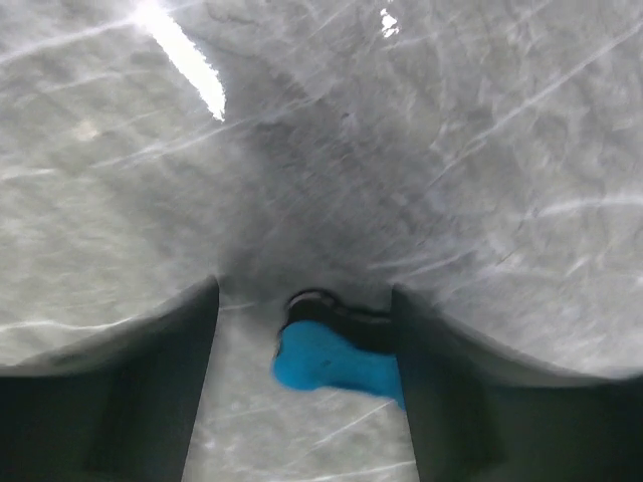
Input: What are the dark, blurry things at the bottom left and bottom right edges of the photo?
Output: The gripper's fingers
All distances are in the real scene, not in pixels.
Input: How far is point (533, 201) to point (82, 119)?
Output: ~6.2 inches
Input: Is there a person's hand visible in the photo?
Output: No
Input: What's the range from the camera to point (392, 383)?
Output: ~6.1 inches
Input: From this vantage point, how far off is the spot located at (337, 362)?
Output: ~5.9 inches
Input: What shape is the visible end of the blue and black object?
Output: Rounded
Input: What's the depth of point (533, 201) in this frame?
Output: ~5.5 inches
